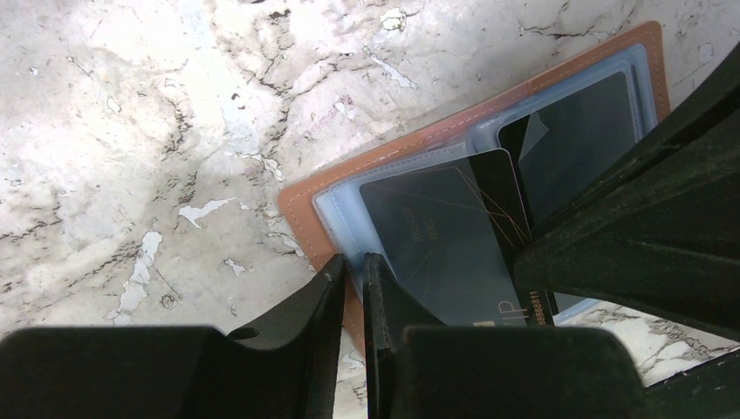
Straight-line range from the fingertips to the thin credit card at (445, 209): 4 centimetres.
